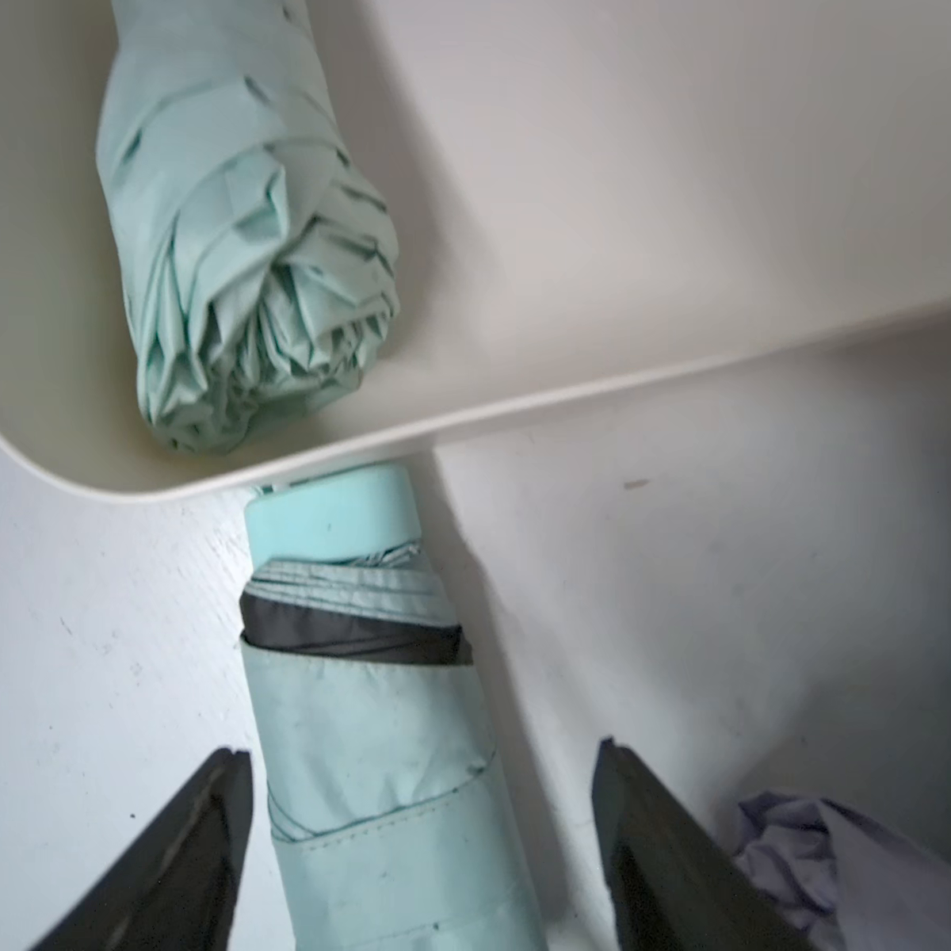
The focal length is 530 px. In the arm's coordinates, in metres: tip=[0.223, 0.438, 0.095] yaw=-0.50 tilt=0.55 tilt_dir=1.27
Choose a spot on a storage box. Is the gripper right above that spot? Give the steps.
Storage box: at (686, 186)
Where the gripper would land: (443, 682)
Offset right in the image ≈ 0.075 m
Offset up in the image ≈ 0.140 m
Image right, in the arm's axes = (cos(yaw), sin(yaw)) = (cos(-0.50), sin(-0.50)) = (0.878, -0.479)
Image up, in the arm's axes = (-sin(yaw), cos(yaw)) = (0.479, 0.878)
Move = offset right * image right + offset up * image up = 0.075 * (0.878, -0.479) + 0.140 * (0.479, 0.878) = (0.133, 0.087) m
Goal = tip + move = (0.223, 0.438) + (0.133, 0.087) = (0.356, 0.525) m
Distance to move = sqrt(0.133^2 + 0.087^2) = 0.159 m
Lined up (within 0.02 m)? 0.159 >= 0.02, so no
